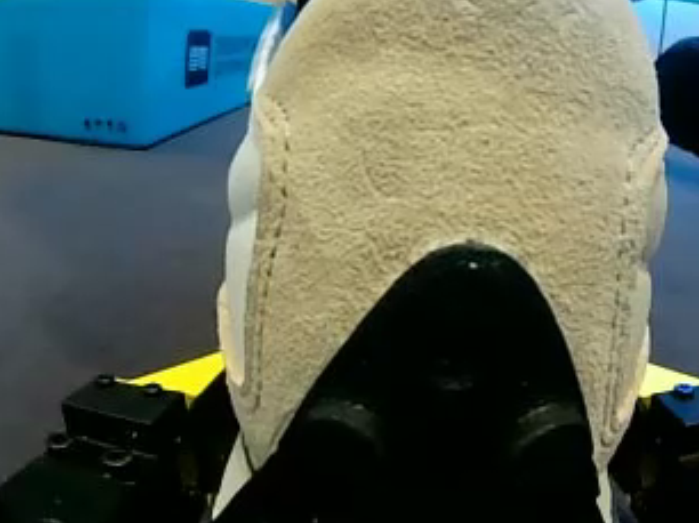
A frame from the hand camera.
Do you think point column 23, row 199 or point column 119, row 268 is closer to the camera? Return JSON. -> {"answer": "point column 119, row 268"}
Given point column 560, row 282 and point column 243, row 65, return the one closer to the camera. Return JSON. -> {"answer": "point column 560, row 282"}
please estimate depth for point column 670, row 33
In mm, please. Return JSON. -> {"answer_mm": 1598}
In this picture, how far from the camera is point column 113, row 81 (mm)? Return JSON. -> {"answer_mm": 358}
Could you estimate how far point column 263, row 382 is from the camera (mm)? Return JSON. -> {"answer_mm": 76}
